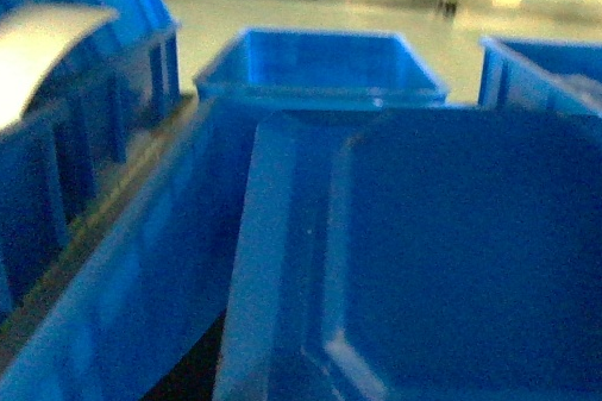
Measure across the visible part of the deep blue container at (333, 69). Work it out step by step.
Real span ≈ 31.5 cm
Opposite edges: (209, 66), (434, 73)
Span in pixels = √((434 - 209)² + (73 - 66)²) = 225 px
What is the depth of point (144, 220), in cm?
30.1
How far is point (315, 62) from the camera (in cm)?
96.2
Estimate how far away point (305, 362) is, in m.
0.117
